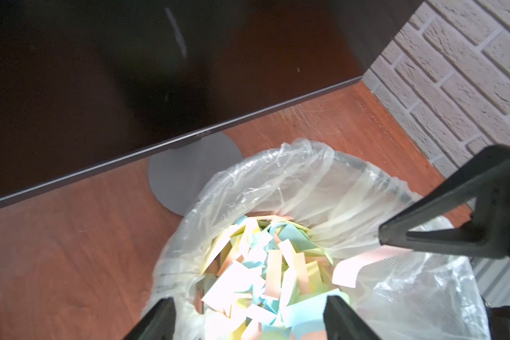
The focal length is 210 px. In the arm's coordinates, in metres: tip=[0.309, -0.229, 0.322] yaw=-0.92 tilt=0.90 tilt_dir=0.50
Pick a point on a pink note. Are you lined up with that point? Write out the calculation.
Pink note: pixel (274, 262)
Spot straight below the gripper: (226, 287)
Gap right in the picture ~ 0.058 m
Gap up in the picture ~ 0.026 m
Picture right, in the arm's axes = (cos(yaw), sin(yaw)) = (cos(-0.92), sin(-0.92)) = (0.606, -0.796)
Picture up, in the arm's axes = (-sin(yaw), cos(yaw)) = (0.796, 0.606)
Move = gap right * picture right + gap up * picture up = 0.058 * (0.606, -0.796) + 0.026 * (0.796, 0.606) = (0.056, -0.030) m
New position = tip + move = (0.309, -0.229) + (0.056, -0.030) = (0.365, -0.259) m
Distance to move = sqrt(0.056**2 + (-0.030)**2) = 0.064 m
Lined up (within 0.02 m)? 0.064 >= 0.02, so no
